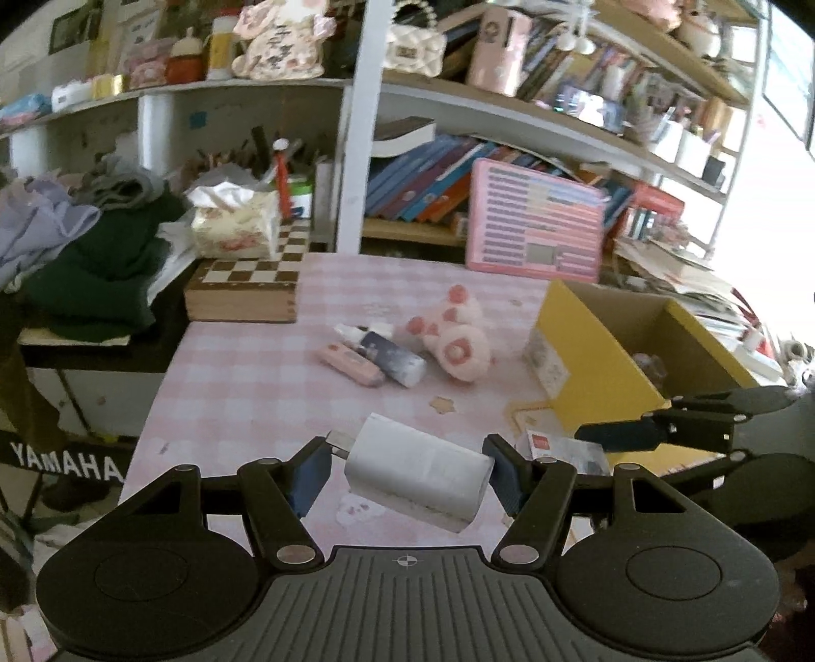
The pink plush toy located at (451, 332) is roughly 89 millimeters across.
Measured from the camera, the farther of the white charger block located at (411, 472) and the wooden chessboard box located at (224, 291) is the wooden chessboard box.
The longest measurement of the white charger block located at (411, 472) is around 48 millimeters.
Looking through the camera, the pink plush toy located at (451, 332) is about 403 millimeters away.
